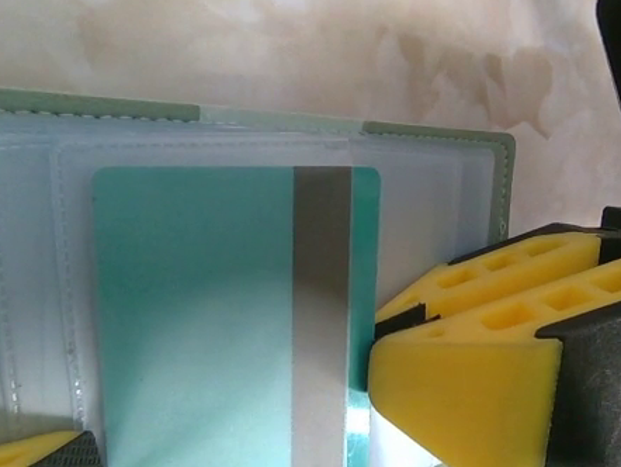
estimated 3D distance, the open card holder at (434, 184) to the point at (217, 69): 69 millimeters
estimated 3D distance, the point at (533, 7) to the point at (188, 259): 139 millimeters
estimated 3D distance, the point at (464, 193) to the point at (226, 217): 85 millimeters
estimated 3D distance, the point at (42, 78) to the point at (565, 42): 166 millimeters
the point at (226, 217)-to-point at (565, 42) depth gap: 87 millimeters
